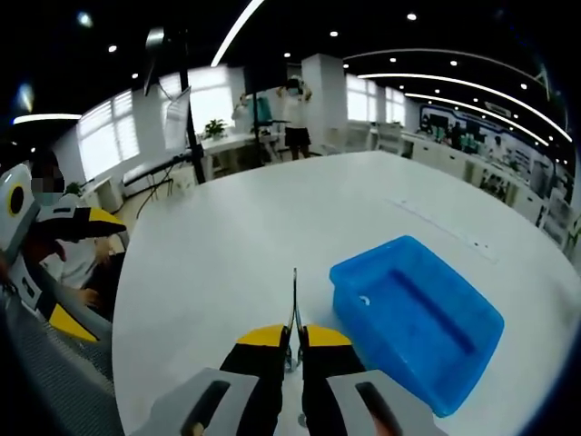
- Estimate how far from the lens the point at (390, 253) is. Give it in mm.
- 197 mm
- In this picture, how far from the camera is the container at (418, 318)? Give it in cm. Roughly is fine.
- 16 cm
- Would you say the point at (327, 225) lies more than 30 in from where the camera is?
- No
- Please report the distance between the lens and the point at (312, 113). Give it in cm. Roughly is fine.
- 356 cm
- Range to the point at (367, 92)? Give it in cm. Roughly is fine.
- 398 cm
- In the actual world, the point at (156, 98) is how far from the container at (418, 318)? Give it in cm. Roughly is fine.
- 472 cm
